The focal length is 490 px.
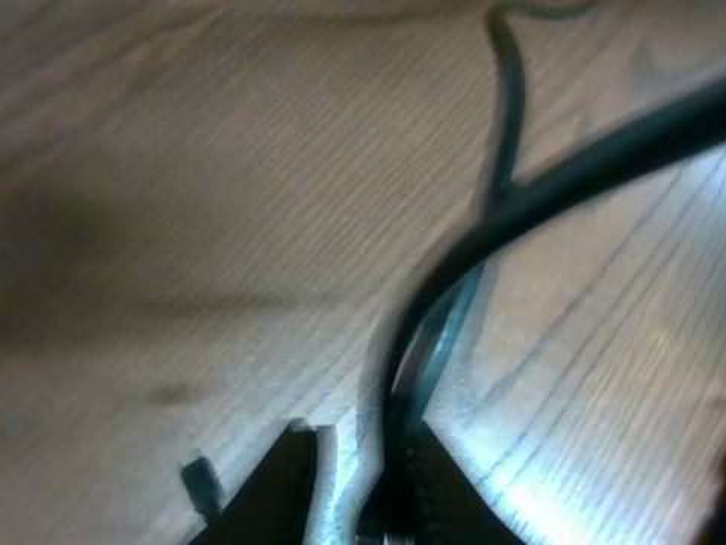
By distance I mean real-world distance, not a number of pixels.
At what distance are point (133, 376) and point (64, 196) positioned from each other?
85mm

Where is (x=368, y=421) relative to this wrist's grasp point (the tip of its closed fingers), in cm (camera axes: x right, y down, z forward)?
(0.4, 3.8, 14.0)

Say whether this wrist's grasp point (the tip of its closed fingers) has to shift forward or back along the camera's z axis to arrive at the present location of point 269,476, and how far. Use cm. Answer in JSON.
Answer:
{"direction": "back", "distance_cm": 2.5}

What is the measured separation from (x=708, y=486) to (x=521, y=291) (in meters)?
0.160

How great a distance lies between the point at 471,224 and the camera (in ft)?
0.866

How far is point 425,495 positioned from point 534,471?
0.707 ft

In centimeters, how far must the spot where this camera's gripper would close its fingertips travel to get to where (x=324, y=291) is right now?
14.6

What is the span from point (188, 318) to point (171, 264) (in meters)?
0.026

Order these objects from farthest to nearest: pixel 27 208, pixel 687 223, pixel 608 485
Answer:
pixel 687 223, pixel 608 485, pixel 27 208

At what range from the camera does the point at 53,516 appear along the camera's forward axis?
0.197 metres

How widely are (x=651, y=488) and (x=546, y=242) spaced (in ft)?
0.483

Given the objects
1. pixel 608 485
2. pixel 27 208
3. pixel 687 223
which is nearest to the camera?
pixel 27 208

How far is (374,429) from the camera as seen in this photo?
23.6 cm

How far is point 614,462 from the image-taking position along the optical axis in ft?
0.875

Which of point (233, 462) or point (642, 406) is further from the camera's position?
point (642, 406)

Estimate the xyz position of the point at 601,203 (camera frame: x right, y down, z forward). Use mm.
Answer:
(139, -40, 288)

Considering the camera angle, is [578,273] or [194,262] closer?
[194,262]

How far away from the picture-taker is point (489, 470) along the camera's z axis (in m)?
0.248

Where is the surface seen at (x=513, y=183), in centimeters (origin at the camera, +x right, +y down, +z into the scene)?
(8.4, -4.9, 27.4)

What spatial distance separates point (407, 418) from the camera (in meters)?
0.241

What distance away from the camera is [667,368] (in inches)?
11.18

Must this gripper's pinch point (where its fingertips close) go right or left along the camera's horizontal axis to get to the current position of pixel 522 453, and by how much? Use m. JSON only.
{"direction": "right", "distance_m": 0.084}

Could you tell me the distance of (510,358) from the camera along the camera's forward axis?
0.259 meters

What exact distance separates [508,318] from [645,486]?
122 mm

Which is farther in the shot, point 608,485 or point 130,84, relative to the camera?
point 608,485

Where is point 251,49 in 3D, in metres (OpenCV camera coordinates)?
(-0.056, -0.112, 0.246)

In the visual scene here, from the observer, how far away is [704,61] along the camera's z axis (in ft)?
1.069
